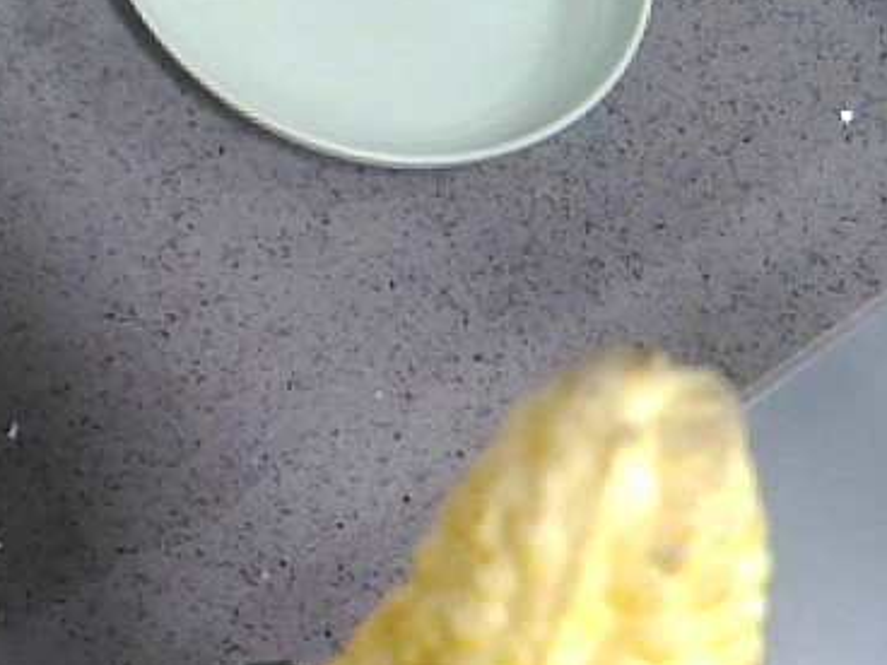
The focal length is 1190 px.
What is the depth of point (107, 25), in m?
0.421
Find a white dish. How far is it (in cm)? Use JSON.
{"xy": [377, 34], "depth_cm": 43.7}
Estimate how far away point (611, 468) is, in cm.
8.5
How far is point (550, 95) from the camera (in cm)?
43.5
